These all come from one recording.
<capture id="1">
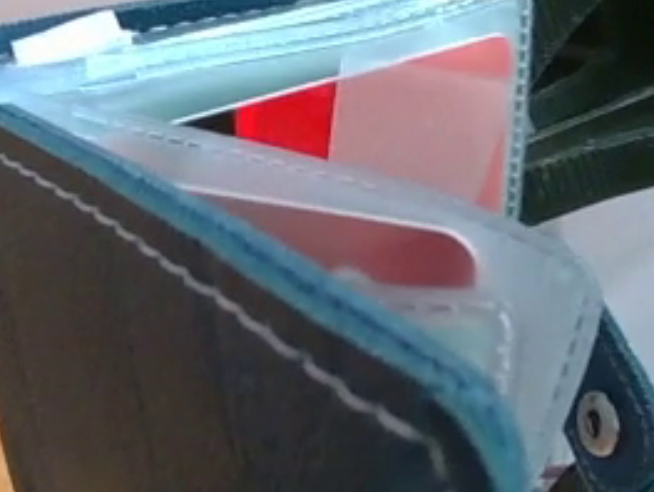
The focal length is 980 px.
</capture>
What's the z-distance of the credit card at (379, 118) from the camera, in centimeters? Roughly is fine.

11 cm.

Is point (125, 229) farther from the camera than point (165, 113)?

No.

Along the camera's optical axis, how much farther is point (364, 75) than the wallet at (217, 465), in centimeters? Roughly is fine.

4 cm.

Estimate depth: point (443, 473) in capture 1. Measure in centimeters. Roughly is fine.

5 cm.

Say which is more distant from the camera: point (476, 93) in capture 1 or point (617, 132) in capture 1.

Point (617, 132) in capture 1.

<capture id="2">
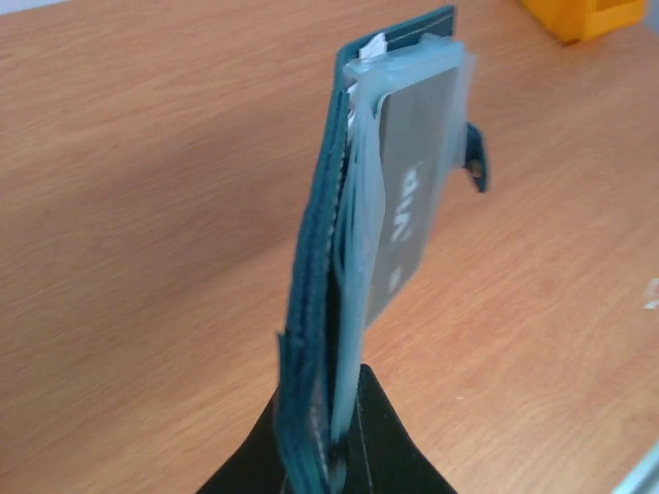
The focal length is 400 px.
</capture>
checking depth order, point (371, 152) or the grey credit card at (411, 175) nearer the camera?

Point (371, 152).

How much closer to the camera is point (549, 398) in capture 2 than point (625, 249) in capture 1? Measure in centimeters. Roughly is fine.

44 cm.

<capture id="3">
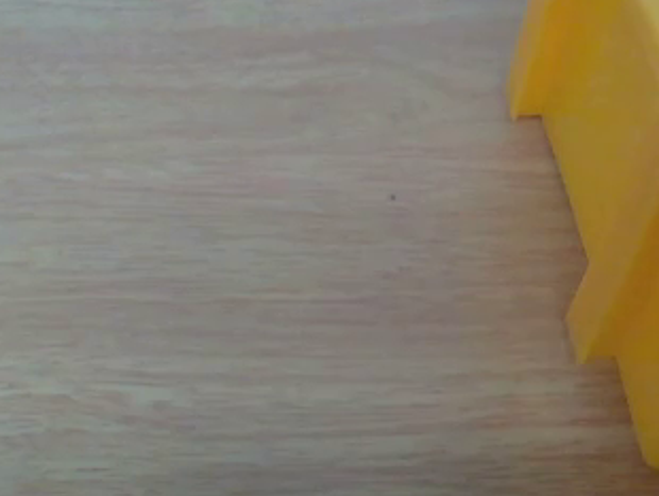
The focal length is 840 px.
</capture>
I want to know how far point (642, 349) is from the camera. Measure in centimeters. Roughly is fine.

18 cm.

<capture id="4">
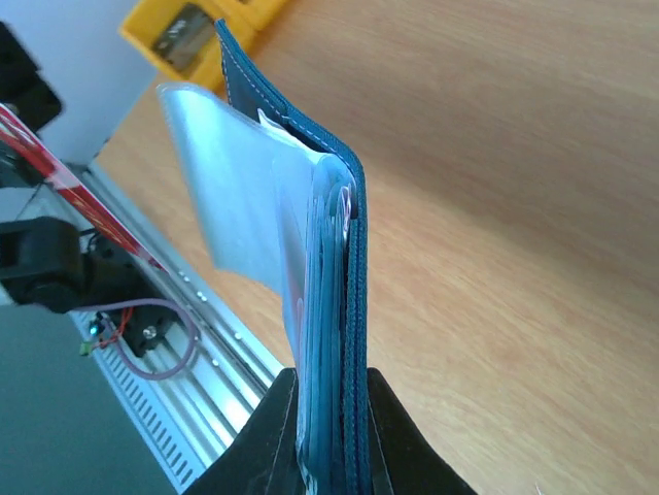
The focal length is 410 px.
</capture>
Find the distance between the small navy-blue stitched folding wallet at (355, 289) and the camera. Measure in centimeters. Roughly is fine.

7 cm.

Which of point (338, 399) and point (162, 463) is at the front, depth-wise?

Point (338, 399).

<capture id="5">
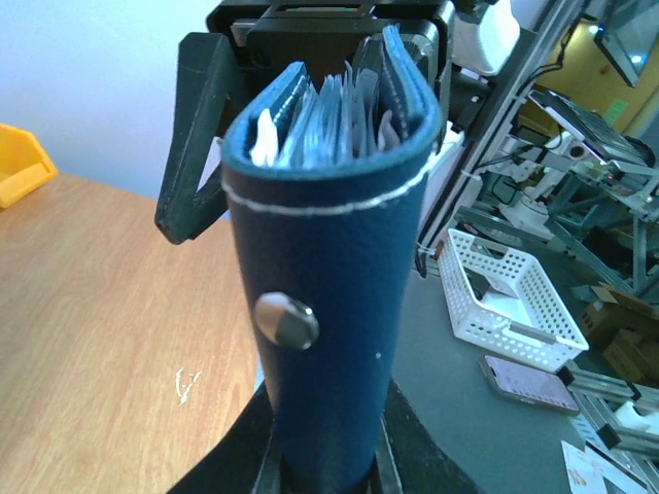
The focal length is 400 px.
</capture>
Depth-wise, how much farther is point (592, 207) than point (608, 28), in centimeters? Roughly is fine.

313 cm.

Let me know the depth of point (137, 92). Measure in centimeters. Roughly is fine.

66 cm.

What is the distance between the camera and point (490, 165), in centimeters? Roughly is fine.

77 cm.

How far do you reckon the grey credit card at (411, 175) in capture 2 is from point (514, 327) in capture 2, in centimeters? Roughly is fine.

27 cm.

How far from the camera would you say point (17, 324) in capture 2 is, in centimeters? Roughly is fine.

30 cm.

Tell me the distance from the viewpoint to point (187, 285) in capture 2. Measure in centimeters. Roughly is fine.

33 cm.

